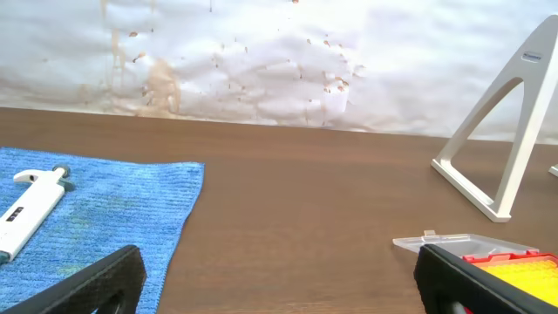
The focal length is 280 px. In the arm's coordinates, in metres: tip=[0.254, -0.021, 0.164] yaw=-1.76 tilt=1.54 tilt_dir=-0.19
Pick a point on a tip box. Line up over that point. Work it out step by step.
Tip box: pixel (514, 267)
Where the gripper would land: below the image
Gap right in the image ≈ 0.244 m
Gap up in the image ≈ 0.137 m
Image right, in the arm's axes = (cos(yaw), sin(yaw)) = (cos(-1.76), sin(-1.76)) = (-0.188, -0.982)
Image up, in the arm's axes = (-sin(yaw), cos(yaw)) = (0.982, -0.188)
Move = gap right · image right + gap up · image up = 0.244 · (-0.188, -0.982) + 0.137 · (0.982, -0.188) = (0.089, -0.265) m
Goal = tip + move = (0.254, -0.021) + (0.089, -0.265) = (0.343, -0.286) m
Distance to move = √(0.089² + (-0.265)²) = 0.280 m
Lined up before the move (within 0.02 m)? 0.280 ≥ 0.02, so no
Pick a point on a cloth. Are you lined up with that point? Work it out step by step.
Cloth: pixel (122, 217)
Where the gripper would land: below the image
Gap right in the image ≈ -0.170 m
Gap up in the image ≈ 0.179 m
Image right, in the arm's axes = (cos(yaw), sin(yaw)) = (cos(-1.76), sin(-1.76)) = (-0.188, -0.982)
Image up, in the arm's axes = (-sin(yaw), cos(yaw)) = (0.982, -0.188)
Move = gap right · image right + gap up · image up = -0.170 · (-0.188, -0.982) + 0.179 · (0.982, -0.188) = (0.208, 0.133) m
Goal = tip + move = (0.254, -0.021) + (0.208, 0.133) = (0.462, 0.112) m
Distance to move = √(0.208² + 0.133²) = 0.247 m
Lined up (within 0.02 m)? 0.247 ≥ 0.02, so no
